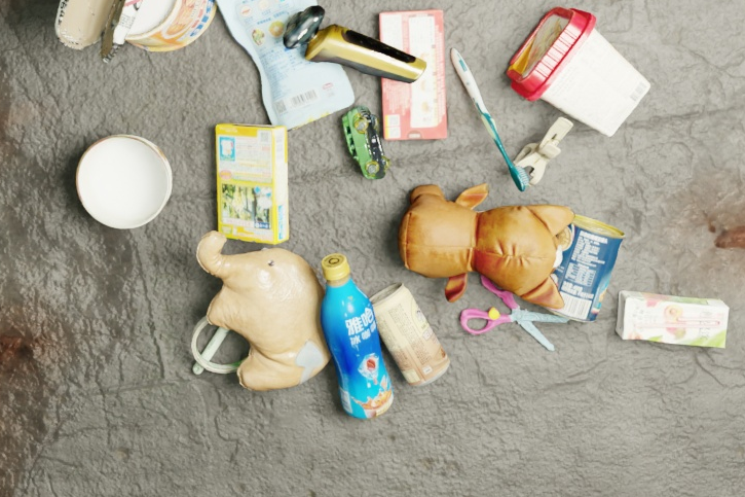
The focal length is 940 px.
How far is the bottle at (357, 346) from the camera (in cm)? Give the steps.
Edges: (332, 253), (371, 417)
Real size ≈ 19.8 cm
Size in pixels = √((371 - 332)² + (417 - 253)²) = 169 px
Depth = focal length · real size / size in pixels = 940 · 19.8 / 169 = 110.1 cm
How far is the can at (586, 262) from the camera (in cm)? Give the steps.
Edges: (601, 222), (569, 318)
Real size ≈ 12.0 cm
Size in pixels = √((601 - 569)² + (318 - 222)²) = 101 px
Depth = focal length · real size / size in pixels = 940 · 12.0 / 101 = 111.7 cm
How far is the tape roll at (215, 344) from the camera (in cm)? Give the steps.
Edges: (207, 316), (207, 371)
Real size ≈ 6.8 cm
Size in pixels = 371 - 316 = 55 px
Depth = focal length · real size / size in pixels = 940 · 6.8 / 55 = 116.2 cm
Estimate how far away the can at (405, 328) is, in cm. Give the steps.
Edges: (382, 289), (434, 380)
Real size ≈ 12.7 cm
Size in pixels = √((434 - 382)² + (380 - 289)²) = 105 px
Depth = focal length · real size / size in pixels = 940 · 12.7 / 105 = 113.7 cm
